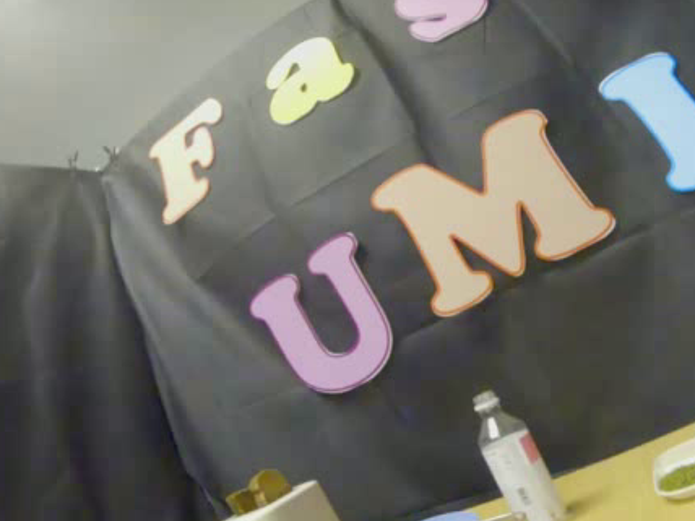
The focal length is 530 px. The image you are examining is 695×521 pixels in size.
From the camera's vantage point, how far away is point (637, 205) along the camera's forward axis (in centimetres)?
79.4

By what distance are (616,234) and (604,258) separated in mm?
52

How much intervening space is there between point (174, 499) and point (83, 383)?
0.388 metres

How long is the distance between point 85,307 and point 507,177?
1.087m

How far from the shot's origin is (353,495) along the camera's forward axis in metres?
1.023

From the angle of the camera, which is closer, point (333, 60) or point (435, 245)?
point (435, 245)

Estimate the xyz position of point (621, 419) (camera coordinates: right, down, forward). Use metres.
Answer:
(0.451, 0.289, 0.756)

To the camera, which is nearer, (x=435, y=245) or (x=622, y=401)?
(x=622, y=401)

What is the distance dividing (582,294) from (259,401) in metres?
0.749

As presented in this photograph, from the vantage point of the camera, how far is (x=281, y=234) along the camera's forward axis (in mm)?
1196

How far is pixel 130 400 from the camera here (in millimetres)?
1211

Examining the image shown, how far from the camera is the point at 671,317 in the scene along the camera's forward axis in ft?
2.392

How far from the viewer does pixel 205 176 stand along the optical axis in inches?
53.87

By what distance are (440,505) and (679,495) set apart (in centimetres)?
64.3

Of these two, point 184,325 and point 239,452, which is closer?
point 239,452

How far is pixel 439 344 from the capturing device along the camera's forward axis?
37.86 inches

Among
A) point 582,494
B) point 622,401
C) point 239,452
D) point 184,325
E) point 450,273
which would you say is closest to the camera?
point 582,494

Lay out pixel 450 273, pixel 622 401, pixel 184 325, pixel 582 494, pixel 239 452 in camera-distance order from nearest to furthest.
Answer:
pixel 582 494, pixel 622 401, pixel 450 273, pixel 239 452, pixel 184 325

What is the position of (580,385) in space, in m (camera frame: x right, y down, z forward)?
(0.390, 0.232, 0.807)

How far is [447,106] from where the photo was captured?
3.352 ft

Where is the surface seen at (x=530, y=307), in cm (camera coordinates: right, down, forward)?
(31.3, 8.7, 87.6)

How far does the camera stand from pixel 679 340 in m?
0.712

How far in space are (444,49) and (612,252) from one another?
61.1 cm
